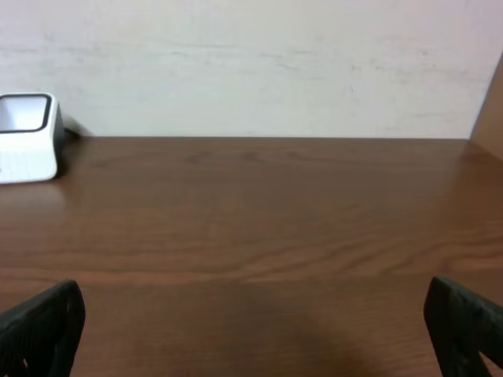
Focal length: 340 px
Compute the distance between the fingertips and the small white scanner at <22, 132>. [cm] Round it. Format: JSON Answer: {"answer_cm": 45}
